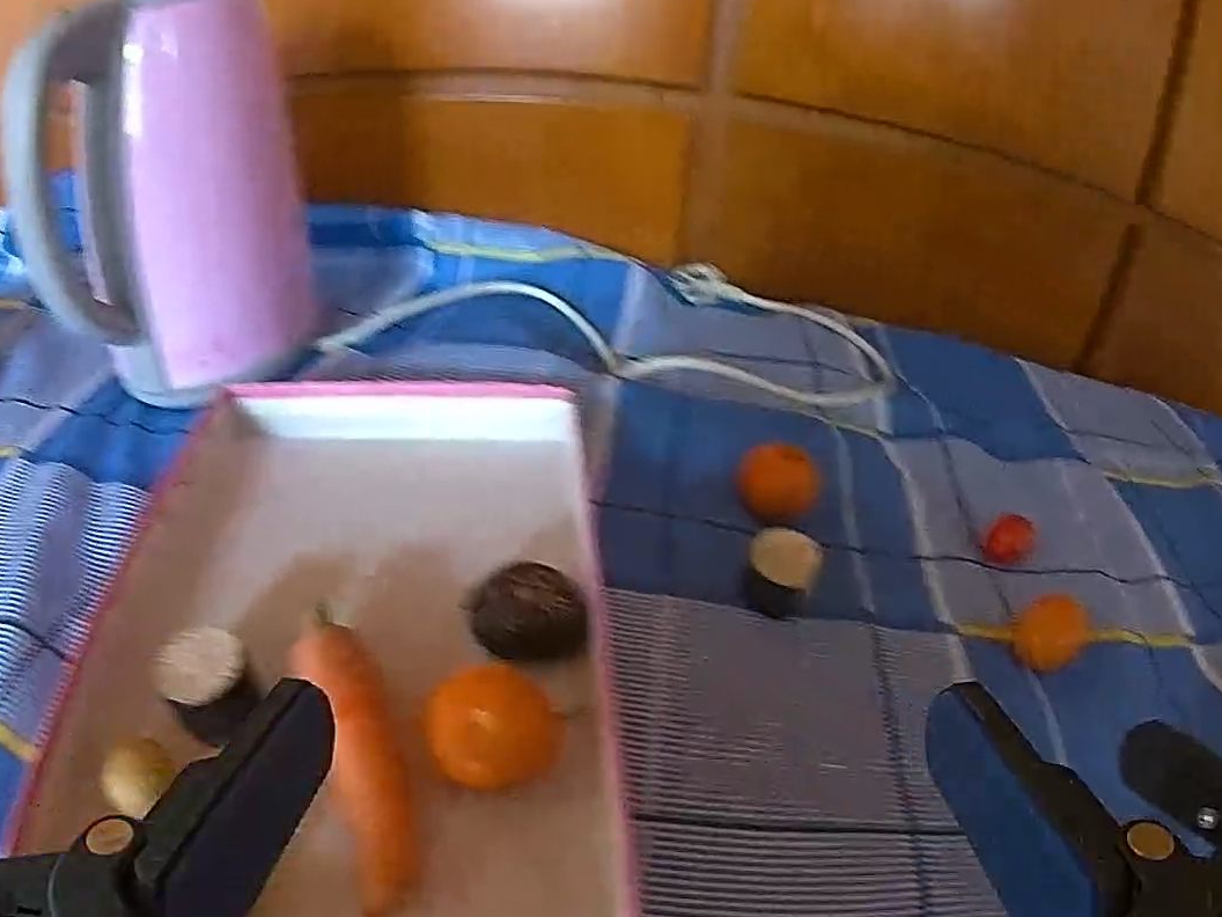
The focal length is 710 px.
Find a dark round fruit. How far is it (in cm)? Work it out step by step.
Location: (531, 613)
Edge pixels: (464, 614), (590, 614)
Apparent size = 590 - 464 = 126 px
Physical size ≈ 4.5 cm
Depth = focal length × physical size / apparent size = 710 × 4.5 / 126 = 25.4 cm
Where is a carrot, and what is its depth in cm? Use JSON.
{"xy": [363, 769], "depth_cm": 18.8}
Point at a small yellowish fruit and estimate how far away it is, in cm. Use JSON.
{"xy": [134, 775], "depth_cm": 16.7}
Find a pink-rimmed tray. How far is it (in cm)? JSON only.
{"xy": [404, 479], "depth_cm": 32.6}
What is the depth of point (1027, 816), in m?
0.07
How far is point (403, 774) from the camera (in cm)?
19.6
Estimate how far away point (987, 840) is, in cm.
8.0
